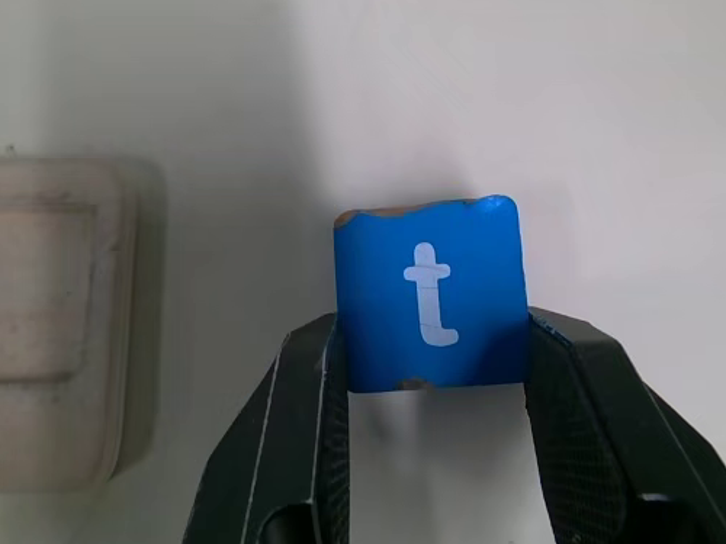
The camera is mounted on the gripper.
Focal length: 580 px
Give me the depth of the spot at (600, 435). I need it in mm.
63mm

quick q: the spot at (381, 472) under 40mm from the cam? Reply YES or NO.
NO

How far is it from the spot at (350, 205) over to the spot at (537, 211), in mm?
38mm

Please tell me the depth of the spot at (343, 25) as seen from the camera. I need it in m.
0.127m

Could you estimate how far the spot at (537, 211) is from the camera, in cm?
11.6cm

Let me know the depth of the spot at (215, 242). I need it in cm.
11.4cm

